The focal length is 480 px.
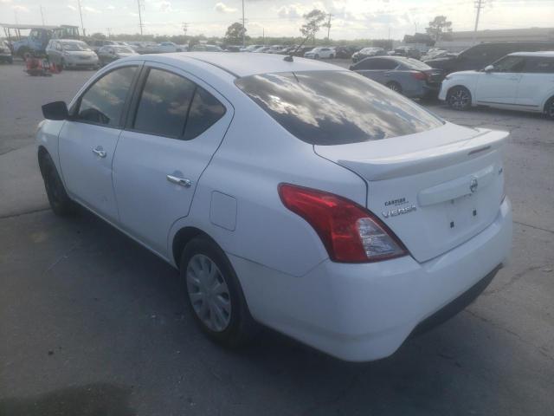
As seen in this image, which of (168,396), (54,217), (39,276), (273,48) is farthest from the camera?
(273,48)

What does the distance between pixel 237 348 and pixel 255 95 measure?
151 centimetres

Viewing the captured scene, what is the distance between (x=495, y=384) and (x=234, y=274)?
5.22ft

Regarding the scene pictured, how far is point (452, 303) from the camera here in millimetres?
2537

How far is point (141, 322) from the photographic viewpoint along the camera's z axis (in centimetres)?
329

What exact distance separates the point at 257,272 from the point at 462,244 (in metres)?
1.10

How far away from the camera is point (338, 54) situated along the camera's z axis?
52.2 m

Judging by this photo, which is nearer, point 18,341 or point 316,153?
point 316,153

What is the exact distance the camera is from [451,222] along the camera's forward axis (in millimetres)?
2467

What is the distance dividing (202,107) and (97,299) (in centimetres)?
167

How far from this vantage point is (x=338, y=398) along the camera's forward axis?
102 inches

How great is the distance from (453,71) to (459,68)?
0.69 ft

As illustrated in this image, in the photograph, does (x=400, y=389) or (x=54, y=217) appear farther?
(x=54, y=217)

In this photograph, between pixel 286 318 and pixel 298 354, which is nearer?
pixel 286 318

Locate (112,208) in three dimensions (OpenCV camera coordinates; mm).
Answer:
(-1289, 3, 3783)

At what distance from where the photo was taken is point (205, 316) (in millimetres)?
3035

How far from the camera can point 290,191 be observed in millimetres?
2307

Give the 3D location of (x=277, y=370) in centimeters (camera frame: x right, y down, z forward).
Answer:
(0, 95, 283)

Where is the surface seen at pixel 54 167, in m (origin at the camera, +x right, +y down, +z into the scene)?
(-2.21, -0.40, 4.78)

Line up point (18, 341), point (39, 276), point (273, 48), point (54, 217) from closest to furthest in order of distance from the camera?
point (18, 341), point (39, 276), point (54, 217), point (273, 48)

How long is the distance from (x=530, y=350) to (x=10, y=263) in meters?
4.07

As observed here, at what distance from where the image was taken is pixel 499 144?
2850mm

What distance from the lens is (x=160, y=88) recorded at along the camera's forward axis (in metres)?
3.41
